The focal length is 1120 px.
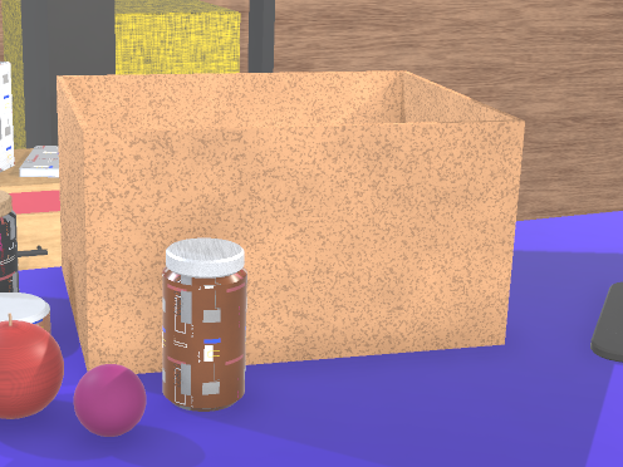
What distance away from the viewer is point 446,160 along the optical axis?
3.352 feet

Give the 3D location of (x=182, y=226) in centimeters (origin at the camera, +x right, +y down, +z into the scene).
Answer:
(-11.1, -0.6, 96.8)

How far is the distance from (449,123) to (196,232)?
0.810ft

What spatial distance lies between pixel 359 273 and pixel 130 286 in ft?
0.691

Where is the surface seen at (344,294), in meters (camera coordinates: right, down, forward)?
(0.030, 0.056, 1.032)

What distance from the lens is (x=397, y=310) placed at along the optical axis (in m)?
1.052

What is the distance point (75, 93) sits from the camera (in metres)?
1.199

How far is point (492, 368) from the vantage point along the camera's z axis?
1.040 m

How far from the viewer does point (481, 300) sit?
1.075 meters

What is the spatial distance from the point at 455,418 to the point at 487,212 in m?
0.211

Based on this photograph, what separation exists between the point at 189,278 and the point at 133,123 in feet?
1.247

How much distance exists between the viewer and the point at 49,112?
8.143ft

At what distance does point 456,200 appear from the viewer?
3.400 feet

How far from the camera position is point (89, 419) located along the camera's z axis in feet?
2.802

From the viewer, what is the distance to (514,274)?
1303 mm

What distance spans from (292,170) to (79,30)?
1597 millimetres

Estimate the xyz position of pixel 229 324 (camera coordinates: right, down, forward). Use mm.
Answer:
(-67, 74, 908)
